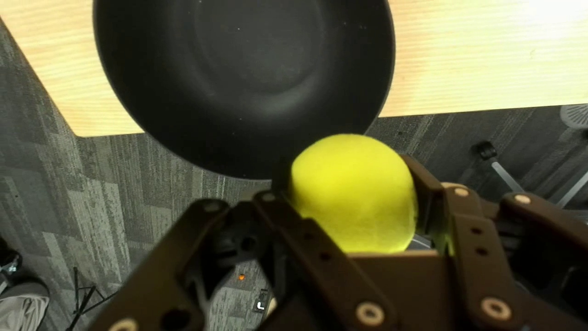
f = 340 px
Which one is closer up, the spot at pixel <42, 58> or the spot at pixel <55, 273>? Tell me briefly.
Looks like the spot at pixel <42, 58>.
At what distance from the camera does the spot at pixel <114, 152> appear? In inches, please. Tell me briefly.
About 56.0 inches.
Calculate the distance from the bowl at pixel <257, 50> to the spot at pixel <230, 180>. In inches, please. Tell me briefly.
Estimated: 50.3 inches.
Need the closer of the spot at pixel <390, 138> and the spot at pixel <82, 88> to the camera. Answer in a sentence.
That would be the spot at pixel <82, 88>.
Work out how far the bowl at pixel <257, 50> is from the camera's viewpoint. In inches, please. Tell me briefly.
Maybe 10.0 inches.
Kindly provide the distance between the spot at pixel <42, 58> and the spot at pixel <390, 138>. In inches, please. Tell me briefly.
Straight line: 47.7 inches.
